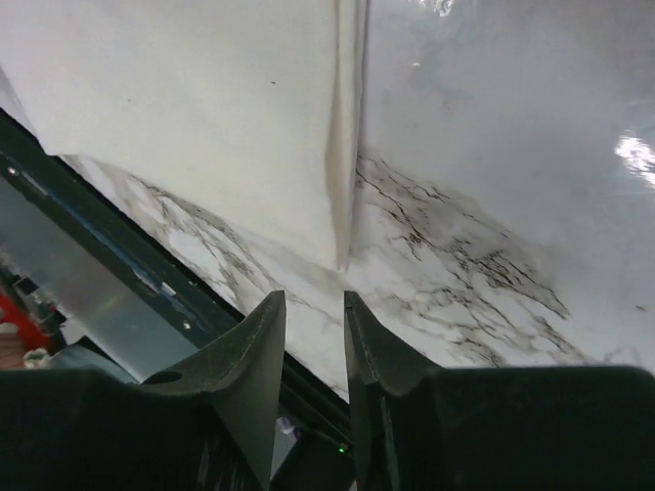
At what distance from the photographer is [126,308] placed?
1.667 ft

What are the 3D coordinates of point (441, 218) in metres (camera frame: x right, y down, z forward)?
(0.045, -0.012, 0.161)

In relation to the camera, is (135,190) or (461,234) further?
(135,190)

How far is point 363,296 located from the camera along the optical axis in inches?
8.76

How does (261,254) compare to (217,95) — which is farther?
(261,254)

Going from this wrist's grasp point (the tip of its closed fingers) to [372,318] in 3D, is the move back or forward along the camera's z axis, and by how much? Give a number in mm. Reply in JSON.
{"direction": "back", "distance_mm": 35}

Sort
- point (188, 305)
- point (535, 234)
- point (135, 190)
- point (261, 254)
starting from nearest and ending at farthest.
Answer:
point (535, 234), point (261, 254), point (135, 190), point (188, 305)

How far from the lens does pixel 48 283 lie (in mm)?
687

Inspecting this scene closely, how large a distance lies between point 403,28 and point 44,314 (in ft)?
3.192

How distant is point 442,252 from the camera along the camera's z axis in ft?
0.564

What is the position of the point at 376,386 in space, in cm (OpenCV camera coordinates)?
(0.7, 2.2, 6.5)

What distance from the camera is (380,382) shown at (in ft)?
0.226

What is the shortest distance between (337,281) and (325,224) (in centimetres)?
4.4

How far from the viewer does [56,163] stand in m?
0.348

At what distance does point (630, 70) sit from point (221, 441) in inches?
4.99

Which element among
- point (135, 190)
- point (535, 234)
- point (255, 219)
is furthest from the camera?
point (135, 190)

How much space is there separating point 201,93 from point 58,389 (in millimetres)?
185

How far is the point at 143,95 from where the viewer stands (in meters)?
0.219

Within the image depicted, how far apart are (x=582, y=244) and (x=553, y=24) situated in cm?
7.2

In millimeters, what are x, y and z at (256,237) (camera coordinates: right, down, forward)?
(-45, -6, 245)

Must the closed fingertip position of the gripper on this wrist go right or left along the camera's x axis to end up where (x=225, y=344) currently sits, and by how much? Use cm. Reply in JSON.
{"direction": "left", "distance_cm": 1.9}

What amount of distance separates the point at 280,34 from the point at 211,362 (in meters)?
0.123

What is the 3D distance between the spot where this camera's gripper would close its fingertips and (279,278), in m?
0.115

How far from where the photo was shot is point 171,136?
0.744 feet

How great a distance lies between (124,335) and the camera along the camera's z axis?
1.981ft

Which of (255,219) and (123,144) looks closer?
(255,219)

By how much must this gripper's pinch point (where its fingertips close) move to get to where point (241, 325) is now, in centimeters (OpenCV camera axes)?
(-1.8, 0.2, -4.0)
